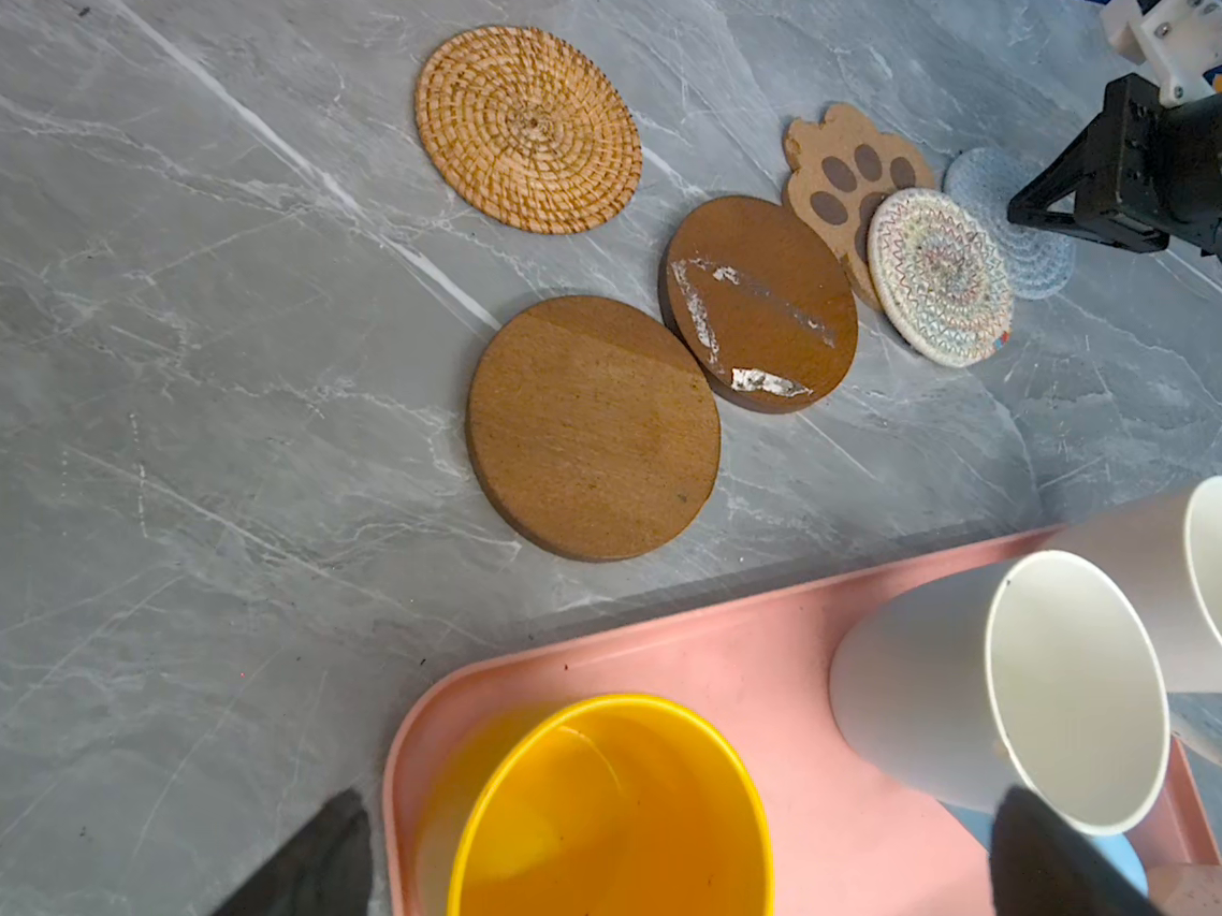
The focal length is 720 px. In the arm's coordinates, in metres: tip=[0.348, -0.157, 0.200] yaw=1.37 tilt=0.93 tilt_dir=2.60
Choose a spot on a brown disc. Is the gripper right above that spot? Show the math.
Brown disc: at (593, 410)
Spot straight below the gripper: (459, 781)
Gap right in the picture ≈ 0.037 m
Gap up in the picture ≈ 0.132 m
Picture right, in the arm's axes = (cos(yaw), sin(yaw)) = (cos(1.37), sin(1.37)) = (0.199, 0.980)
Picture up, in the arm's axes = (-sin(yaw), cos(yaw)) = (-0.980, 0.199)
Move = gap right · picture right + gap up · picture up = 0.037 · (0.199, 0.980) + 0.132 · (-0.980, 0.199) = (-0.122, 0.063) m
Target = tip + move = (0.348, -0.157) + (-0.122, 0.063) = (0.226, -0.094) m
Length of the move = √((-0.122)² + 0.063²) = 0.137 m
Lined up (within 0.02 m)? 0.137 ≥ 0.02, so no
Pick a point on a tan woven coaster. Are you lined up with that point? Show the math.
Tan woven coaster: at (528, 132)
Spot straight below the gripper: (459, 781)
Gap right in the picture ≈ 0.002 m
Gap up in the picture ≈ 0.261 m
Picture right, in the arm's axes = (cos(yaw), sin(yaw)) = (cos(1.37), sin(1.37)) = (0.199, 0.980)
Picture up, in the arm's axes = (-sin(yaw), cos(yaw)) = (-0.980, 0.199)
Move = gap right · picture right + gap up · picture up = 0.002 · (0.199, 0.980) + 0.261 · (-0.980, 0.199) = (-0.255, 0.054) m
Target = tip + move = (0.348, -0.157) + (-0.255, 0.054) = (0.093, -0.103) m
Length of the move = √((-0.255)² + 0.054²) = 0.261 m
Lined up (within 0.02 m)? 0.261 ≥ 0.02, so no
